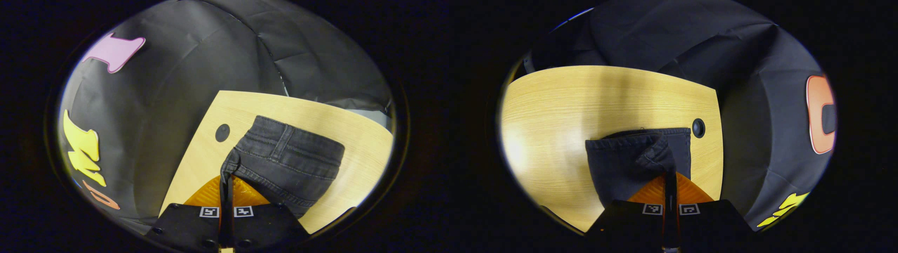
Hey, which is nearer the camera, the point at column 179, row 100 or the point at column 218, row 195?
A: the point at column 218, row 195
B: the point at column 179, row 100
A

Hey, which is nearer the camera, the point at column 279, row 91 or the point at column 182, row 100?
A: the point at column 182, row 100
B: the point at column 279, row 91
A

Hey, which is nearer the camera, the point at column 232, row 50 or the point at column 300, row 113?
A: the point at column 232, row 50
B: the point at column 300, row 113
B

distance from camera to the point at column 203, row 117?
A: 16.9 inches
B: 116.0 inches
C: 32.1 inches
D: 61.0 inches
A

